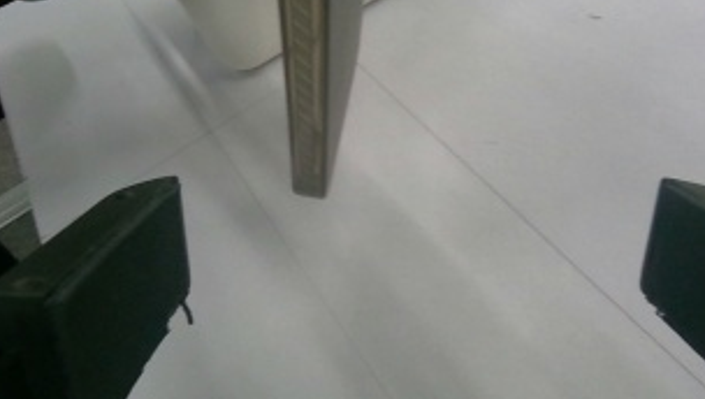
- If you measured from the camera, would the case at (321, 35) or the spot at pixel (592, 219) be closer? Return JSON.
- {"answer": "case at (321, 35)"}
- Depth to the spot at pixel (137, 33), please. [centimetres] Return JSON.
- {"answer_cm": 35.6}
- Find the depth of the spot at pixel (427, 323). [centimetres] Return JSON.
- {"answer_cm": 20.9}
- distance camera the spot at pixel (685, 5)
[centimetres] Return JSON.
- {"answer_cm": 26.2}
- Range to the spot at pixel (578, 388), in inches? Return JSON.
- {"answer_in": 7.3}
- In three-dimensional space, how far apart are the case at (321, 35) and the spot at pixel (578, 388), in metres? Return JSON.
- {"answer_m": 0.156}
